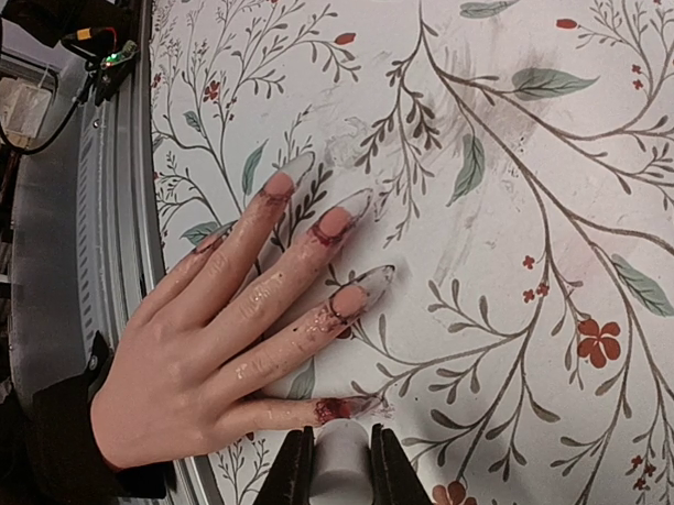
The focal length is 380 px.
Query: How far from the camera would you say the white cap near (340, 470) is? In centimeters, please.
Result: Estimated at 7.2 centimeters.
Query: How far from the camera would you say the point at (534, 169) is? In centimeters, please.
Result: Estimated at 11.0 centimeters.
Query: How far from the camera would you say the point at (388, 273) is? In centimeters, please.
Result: Estimated at 12.5 centimeters.
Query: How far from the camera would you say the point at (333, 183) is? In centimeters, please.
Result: Estimated at 15.0 centimeters.
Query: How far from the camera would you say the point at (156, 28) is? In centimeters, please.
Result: Estimated at 28.8 centimeters.
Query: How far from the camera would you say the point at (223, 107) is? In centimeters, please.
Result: Estimated at 20.0 centimeters.
